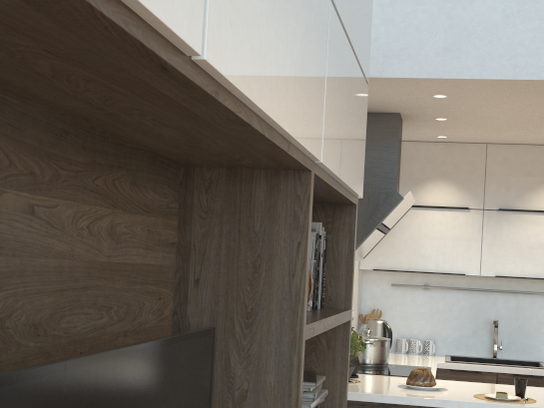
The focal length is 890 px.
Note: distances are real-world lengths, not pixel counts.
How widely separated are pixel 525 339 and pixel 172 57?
5.88 m

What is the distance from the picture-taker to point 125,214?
176 cm

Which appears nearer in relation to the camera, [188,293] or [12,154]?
[12,154]

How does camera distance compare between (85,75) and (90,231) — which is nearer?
(85,75)

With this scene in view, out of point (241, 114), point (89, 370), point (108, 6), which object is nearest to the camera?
point (108, 6)

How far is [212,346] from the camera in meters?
1.92

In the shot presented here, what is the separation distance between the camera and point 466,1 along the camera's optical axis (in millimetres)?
4323

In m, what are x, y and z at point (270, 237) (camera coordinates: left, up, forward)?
(0.00, -0.08, 2.05)

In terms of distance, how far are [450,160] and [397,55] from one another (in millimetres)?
2113

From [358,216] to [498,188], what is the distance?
157 centimetres

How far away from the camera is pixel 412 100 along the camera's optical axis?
490 cm

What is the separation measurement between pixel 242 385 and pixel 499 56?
276 centimetres

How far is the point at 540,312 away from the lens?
6.43 m

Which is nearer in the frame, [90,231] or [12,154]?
[12,154]

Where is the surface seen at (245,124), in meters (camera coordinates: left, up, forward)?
(0.04, 0.13, 1.42)

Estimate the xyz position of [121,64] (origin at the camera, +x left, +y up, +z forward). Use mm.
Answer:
(173, 160, 1032)

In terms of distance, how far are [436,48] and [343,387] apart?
2014 mm

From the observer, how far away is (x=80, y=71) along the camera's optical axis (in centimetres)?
108

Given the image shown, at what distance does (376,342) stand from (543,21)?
2.16 m

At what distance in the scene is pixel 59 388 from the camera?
3.83 ft

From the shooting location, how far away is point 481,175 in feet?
20.6

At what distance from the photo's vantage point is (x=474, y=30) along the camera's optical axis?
4.30 m

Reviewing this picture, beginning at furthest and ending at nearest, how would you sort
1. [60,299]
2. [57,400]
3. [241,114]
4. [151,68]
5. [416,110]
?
[416,110], [60,299], [241,114], [57,400], [151,68]
